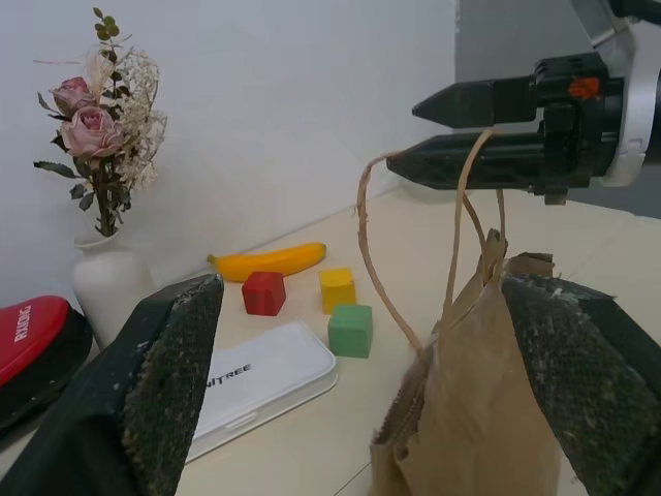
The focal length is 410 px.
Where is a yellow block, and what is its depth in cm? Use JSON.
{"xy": [338, 289], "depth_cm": 49.8}
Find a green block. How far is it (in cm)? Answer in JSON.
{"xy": [349, 324], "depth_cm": 42.7}
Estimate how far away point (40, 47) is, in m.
0.458
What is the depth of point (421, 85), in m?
0.852
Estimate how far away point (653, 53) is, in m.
0.155
